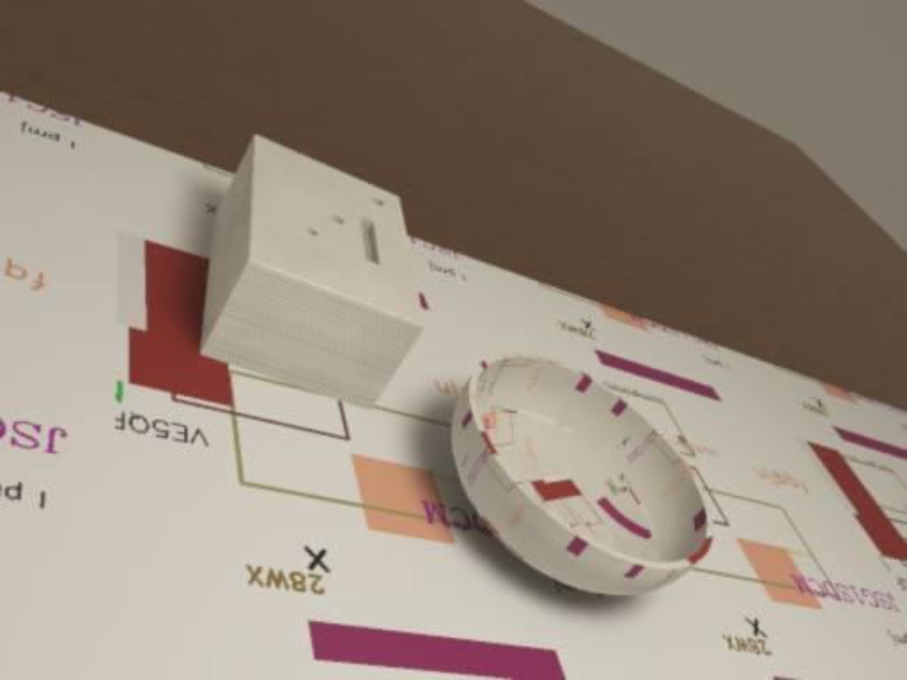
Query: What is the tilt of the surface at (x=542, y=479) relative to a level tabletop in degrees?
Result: 0°
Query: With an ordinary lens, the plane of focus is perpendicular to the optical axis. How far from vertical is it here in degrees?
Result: 28°
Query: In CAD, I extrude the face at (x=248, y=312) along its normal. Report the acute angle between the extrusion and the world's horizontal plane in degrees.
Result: 0°
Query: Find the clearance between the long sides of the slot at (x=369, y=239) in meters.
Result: 0.009 metres
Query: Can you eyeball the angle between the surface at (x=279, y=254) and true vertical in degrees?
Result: 90°
